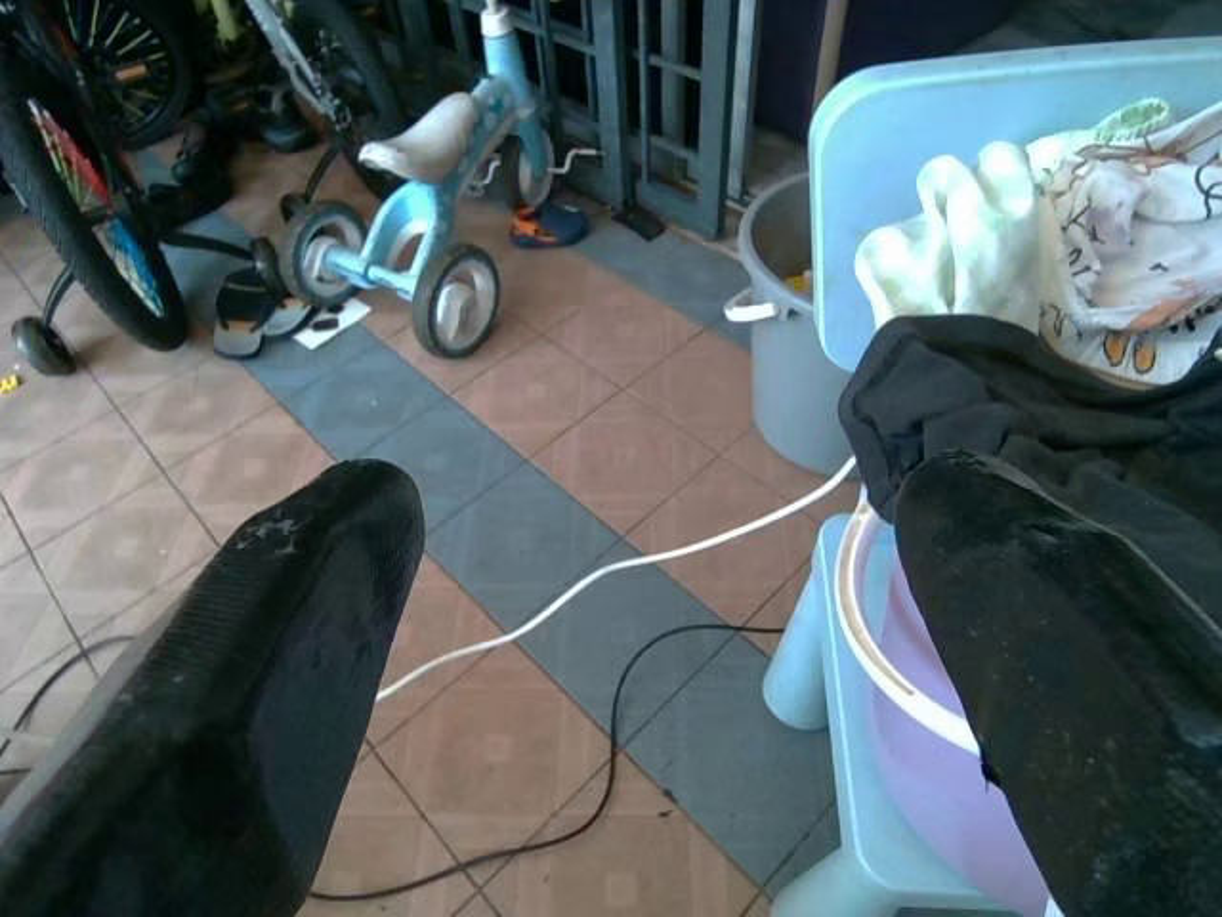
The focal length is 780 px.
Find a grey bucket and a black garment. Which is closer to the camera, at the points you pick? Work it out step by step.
Grey bucket: pixel (795, 415), depth ≈ 98.5 cm
Black garment: pixel (990, 469), depth ≈ 9.3 cm
Comparison: 9.3 < 98.5
Answer: black garment
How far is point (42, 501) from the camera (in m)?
1.075
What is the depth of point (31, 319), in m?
1.199
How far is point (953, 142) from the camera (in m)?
0.407
